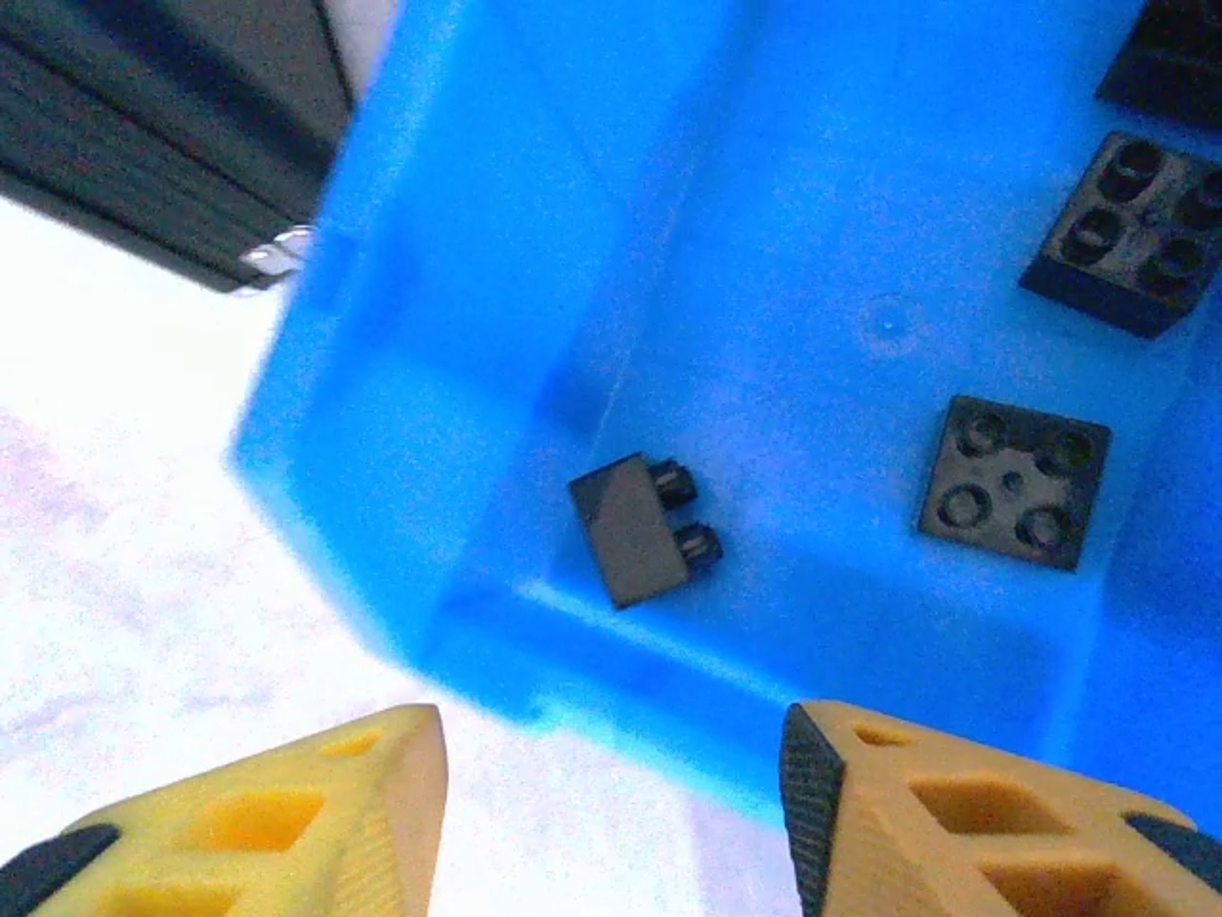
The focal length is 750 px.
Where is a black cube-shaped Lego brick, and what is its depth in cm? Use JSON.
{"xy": [1016, 469], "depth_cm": 16.0}
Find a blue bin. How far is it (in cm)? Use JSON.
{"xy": [722, 237], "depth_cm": 20.5}
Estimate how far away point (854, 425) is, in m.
0.188
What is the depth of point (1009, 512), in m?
0.158
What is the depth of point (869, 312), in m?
0.191
